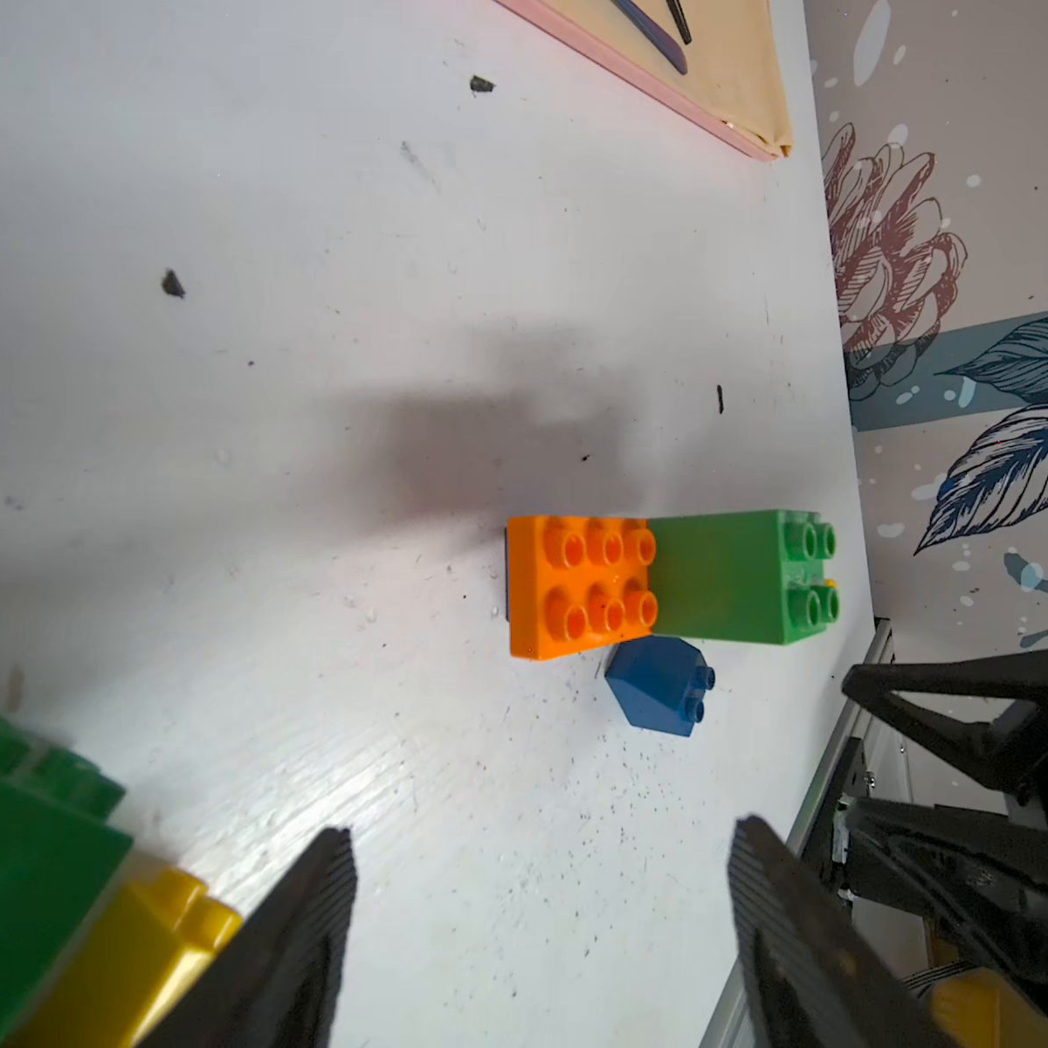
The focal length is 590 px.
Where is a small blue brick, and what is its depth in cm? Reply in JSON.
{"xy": [658, 674], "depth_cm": 24.2}
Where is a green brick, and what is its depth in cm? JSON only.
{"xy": [741, 565], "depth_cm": 15.6}
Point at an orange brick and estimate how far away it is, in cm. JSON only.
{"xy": [582, 602], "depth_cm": 14.5}
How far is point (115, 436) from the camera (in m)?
0.121
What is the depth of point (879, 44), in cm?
58.8
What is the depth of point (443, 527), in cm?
18.7
